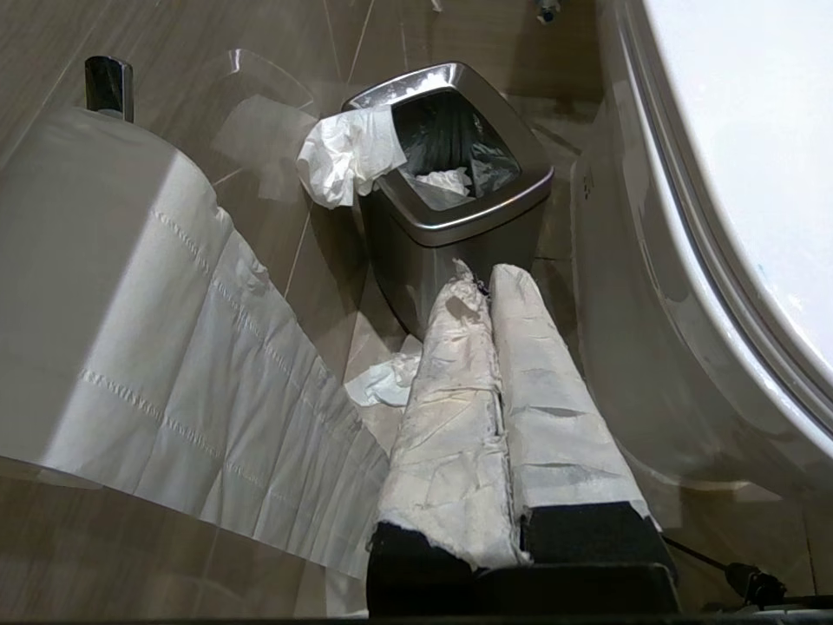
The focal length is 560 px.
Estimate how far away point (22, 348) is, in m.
0.137
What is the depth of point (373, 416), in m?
0.756
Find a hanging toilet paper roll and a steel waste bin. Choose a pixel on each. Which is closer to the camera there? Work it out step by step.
Hanging toilet paper roll: pixel (50, 286), depth ≈ 14.4 cm
Steel waste bin: pixel (453, 218), depth ≈ 54.7 cm
Depths: 14.4 < 54.7
Answer: hanging toilet paper roll
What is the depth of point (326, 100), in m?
0.593
